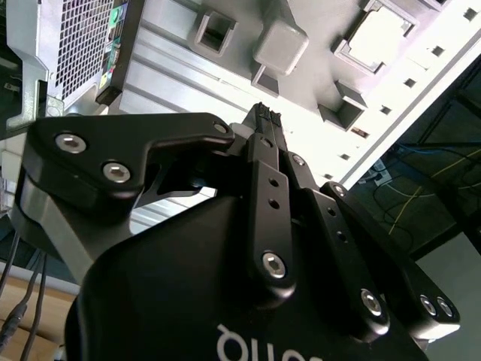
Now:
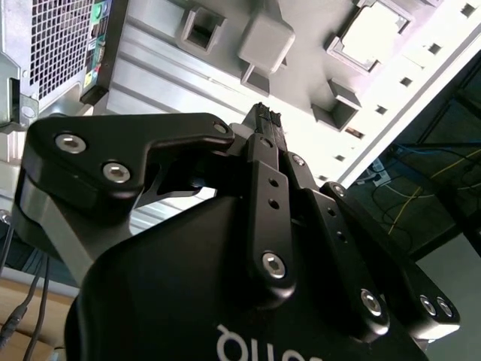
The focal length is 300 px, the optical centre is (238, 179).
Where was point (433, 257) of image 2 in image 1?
[433, 256]
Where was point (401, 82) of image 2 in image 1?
[405, 83]
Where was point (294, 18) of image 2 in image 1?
[304, 22]
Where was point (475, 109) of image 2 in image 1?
[475, 109]
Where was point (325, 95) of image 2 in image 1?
[332, 96]
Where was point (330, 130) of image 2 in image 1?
[336, 129]
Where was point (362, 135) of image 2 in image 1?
[367, 135]
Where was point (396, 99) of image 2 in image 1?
[400, 100]
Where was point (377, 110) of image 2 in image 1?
[382, 110]
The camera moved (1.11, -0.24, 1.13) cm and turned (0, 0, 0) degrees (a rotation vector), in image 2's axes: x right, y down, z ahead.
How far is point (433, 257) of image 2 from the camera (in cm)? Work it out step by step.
Same point in image 1: (433, 256)
Lens distortion: small
With the camera's turn undone = (433, 256) rotated by (0, 0, 0) degrees = (433, 256)
Shift in y = 256 − 257 = -1 px, too small to triangulate
Depth by eye ≈ 166.4 cm
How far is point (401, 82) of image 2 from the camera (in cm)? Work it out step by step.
Same point in image 1: (405, 83)
Lens distortion: small
With the camera's turn undone = (405, 83) rotated by (0, 0, 0) degrees = (405, 83)
Shift in x = 405 − 401 = 4 px, too small to triangulate
Depth by eye ≈ 33.5 cm
